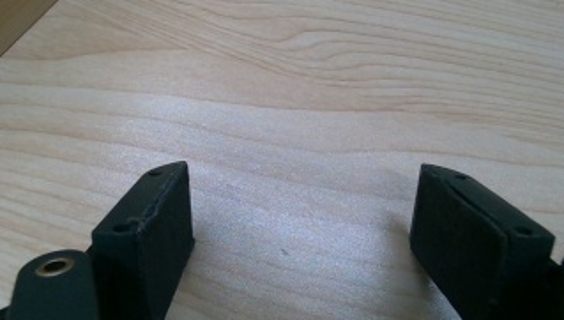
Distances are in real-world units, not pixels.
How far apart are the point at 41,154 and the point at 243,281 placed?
7.6cm

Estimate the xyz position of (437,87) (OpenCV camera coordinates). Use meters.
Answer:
(0.054, -0.025, 0.137)

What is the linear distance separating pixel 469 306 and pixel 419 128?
0.068 m

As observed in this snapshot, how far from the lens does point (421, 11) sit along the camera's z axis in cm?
15.8

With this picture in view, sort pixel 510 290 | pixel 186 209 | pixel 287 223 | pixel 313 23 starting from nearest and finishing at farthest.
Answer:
pixel 510 290 → pixel 186 209 → pixel 287 223 → pixel 313 23

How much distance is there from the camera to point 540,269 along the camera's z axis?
0.211 feet

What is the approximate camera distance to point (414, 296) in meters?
0.099

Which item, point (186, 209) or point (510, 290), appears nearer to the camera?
point (510, 290)

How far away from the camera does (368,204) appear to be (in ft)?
0.368

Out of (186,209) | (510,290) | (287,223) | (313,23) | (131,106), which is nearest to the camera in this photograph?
(510,290)

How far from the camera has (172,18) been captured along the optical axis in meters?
0.153

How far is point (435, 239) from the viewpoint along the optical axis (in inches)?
3.31

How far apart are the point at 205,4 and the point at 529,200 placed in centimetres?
13.5

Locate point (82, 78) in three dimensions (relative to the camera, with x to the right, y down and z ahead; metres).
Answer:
(-0.071, -0.029, 0.135)

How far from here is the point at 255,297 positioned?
0.097 metres

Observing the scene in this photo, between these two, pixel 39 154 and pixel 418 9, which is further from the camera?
pixel 418 9

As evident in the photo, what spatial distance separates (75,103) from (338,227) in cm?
9.6

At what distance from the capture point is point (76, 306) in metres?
0.052

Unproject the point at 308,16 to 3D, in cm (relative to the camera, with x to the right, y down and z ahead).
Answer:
(1.0, -5.6, 15.5)

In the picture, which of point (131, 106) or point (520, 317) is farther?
point (131, 106)

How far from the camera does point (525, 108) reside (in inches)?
5.25

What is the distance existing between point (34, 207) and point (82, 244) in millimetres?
20

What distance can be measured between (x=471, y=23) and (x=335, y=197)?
0.318 ft
